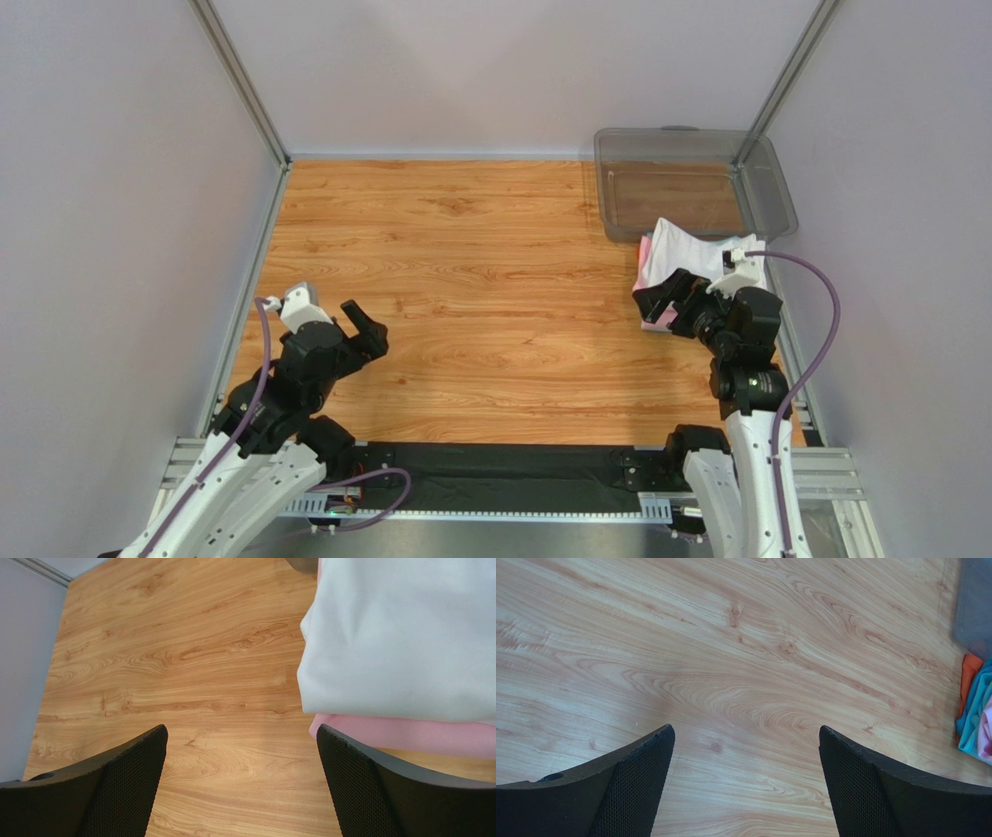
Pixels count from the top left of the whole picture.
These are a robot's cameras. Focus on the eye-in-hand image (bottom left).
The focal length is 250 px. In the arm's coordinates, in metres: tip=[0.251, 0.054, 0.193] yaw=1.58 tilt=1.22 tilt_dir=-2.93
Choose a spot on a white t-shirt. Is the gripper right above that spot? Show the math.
White t-shirt: pixel (402, 639)
Where the gripper would land: (319, 747)
Offset right in the picture ≈ 0.096 m
Offset up in the picture ≈ 0.074 m
Picture right, in the arm's axes = (cos(yaw), sin(yaw)) = (cos(1.58), sin(1.58)) = (-0.009, 1.000)
Picture up, in the arm's axes = (-sin(yaw), cos(yaw)) = (-1.000, -0.009)
Move = offset right * picture right + offset up * picture up = 0.096 * (-0.009, 1.000) + 0.074 * (-1.000, -0.009) = (-0.075, 0.095) m
Goal = tip + move = (0.251, 0.054) + (-0.075, 0.095) = (0.176, 0.149) m
Distance to move = sqrt((-0.075)^2 + 0.095^2) = 0.121 m
Lined up (within 0.02 m)? 0.121 >= 0.02, so no
